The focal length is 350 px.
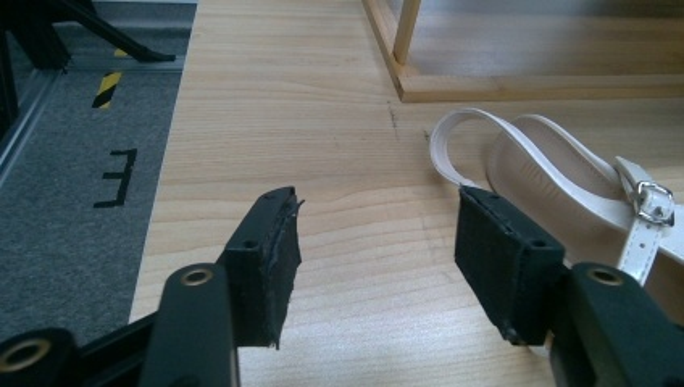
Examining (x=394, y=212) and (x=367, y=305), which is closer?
(x=367, y=305)

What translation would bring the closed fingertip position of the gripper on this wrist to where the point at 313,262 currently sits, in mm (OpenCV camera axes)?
(-24, 28, 62)

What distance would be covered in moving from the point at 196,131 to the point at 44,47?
122.5cm

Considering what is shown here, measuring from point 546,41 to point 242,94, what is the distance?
0.945ft

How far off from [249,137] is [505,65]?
0.739ft

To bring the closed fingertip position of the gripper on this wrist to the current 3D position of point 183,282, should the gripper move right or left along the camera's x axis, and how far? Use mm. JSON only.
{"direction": "left", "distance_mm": 41}

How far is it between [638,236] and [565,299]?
0.08 m

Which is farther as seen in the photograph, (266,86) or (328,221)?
(266,86)

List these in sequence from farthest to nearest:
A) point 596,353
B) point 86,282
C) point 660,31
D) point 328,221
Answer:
point 86,282 > point 660,31 > point 328,221 > point 596,353

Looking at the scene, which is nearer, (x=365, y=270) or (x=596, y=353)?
(x=596, y=353)

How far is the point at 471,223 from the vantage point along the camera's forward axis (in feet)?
0.31

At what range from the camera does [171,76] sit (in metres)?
1.16

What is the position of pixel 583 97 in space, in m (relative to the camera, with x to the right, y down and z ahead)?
(0.198, -0.078, 0.283)

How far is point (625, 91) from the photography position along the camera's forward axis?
289 mm

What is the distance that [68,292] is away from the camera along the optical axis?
2.374 ft

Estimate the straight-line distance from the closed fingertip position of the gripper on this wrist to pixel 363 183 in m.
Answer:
0.10

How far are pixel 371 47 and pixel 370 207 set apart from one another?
0.17 metres

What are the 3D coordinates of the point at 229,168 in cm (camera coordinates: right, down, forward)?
(-6.5, -1.4, 20.5)

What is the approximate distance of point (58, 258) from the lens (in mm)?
763

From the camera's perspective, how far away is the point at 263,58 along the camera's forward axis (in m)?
0.28

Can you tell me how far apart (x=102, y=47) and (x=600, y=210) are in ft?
5.01

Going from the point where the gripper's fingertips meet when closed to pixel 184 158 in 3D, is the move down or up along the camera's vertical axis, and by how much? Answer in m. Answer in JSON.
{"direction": "up", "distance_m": 0.027}

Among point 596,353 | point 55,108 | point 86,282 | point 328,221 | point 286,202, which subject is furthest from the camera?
point 55,108

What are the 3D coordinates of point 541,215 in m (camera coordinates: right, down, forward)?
(0.103, 0.011, 0.178)

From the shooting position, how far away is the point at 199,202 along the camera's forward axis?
18.9 centimetres

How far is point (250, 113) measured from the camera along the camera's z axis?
235 millimetres

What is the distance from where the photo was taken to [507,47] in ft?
1.03
